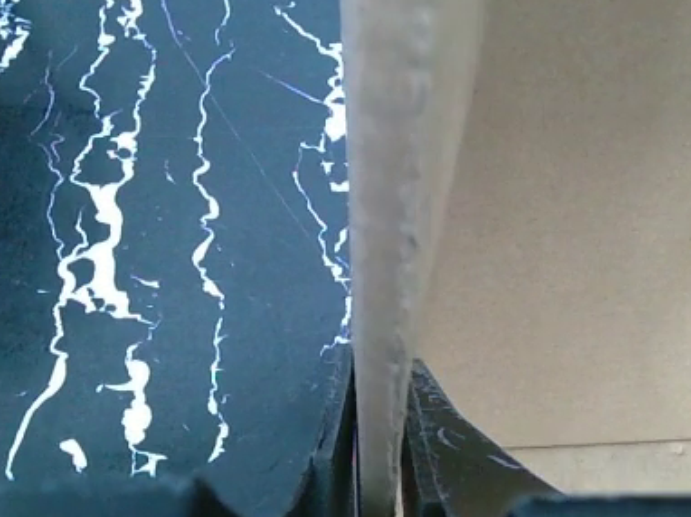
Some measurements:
### From the camera's point of view, how much farther is the spot at pixel (337,246) than the spot at pixel (603,94), in metres?
0.123 m

### Taking depth into account, what's the distance between the spot at pixel (8,199) and the spot at pixel (521,102), in metres?
0.211 m

### depth check: the spot at pixel (8,199) vs the spot at pixel (521,102), which is farther
the spot at pixel (8,199)

### Report the depth value at the spot at pixel (107,261). I need it in metres.
0.254 m

### What's the distance to the spot at pixel (295,241) from the camera position, in metres?
0.257 m

### What's the depth of the spot at pixel (24,174) in this frame, in metres?
0.280 m

